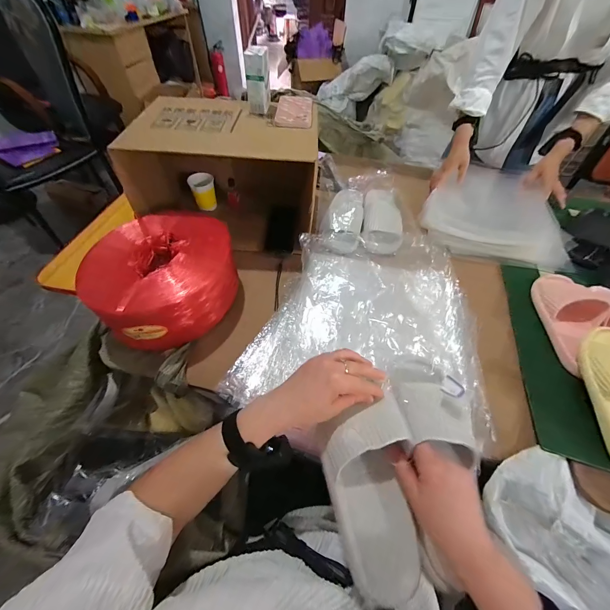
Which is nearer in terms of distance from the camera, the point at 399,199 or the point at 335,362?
the point at 335,362

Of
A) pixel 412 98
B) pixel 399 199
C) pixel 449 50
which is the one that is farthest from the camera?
pixel 412 98

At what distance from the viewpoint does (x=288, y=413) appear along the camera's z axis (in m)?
0.348

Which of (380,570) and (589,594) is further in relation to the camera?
(589,594)

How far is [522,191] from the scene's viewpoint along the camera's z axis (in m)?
0.880

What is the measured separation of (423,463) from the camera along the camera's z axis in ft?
1.096

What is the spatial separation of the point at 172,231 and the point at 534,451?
2.470ft

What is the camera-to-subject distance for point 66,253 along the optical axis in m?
0.718

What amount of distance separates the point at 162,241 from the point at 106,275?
12.1cm

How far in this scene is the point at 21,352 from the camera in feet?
4.106

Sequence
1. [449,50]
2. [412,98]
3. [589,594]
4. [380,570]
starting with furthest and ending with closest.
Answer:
[412,98] > [449,50] > [589,594] > [380,570]

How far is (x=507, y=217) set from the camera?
759mm

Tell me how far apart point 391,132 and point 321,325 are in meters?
2.592

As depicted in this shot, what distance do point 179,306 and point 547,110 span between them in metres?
1.202

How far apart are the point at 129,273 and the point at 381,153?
1.269 m

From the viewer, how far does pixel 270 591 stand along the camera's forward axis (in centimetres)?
26.0

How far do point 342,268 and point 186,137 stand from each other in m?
0.423

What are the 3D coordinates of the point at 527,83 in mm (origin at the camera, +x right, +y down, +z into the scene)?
(663, -661, 845)

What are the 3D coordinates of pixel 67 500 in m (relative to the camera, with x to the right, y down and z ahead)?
(-0.378, 0.311, 0.450)

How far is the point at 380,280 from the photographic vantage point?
0.610m

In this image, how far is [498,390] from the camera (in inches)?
20.02

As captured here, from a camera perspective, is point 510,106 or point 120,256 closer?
point 120,256

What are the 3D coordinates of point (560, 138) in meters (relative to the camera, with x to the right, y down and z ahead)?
(0.768, -0.501, 0.850)
